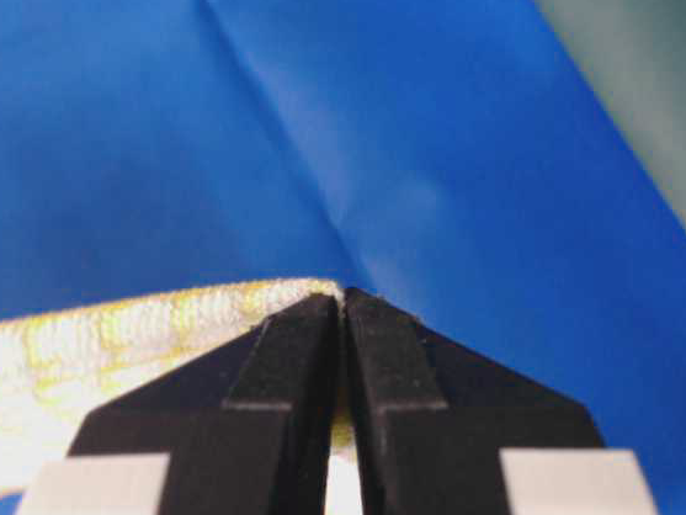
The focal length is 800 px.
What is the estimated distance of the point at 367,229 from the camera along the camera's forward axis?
306mm

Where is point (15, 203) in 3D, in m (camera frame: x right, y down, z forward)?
(-0.128, -0.021, 0.316)

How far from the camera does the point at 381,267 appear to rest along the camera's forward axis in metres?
0.300

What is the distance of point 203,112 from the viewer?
32.6 cm

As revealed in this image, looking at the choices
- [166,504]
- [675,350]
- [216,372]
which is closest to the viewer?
[166,504]

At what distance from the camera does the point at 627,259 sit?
300 millimetres

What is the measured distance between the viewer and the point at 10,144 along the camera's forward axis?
1.069 ft

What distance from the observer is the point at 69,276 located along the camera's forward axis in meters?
0.301

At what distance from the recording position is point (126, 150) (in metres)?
0.321

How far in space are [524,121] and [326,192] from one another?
0.085 meters

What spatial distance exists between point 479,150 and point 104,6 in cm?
17.2

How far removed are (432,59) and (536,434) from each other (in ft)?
0.899

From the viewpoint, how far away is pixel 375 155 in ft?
1.044

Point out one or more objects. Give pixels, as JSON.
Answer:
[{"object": "towel", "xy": [86, 343]}]

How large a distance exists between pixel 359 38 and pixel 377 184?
2.72 inches

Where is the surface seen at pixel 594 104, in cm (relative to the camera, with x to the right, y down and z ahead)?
(10.2, -6.2, 32.5)

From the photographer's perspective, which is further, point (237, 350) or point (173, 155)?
point (173, 155)

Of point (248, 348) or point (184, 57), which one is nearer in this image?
point (248, 348)
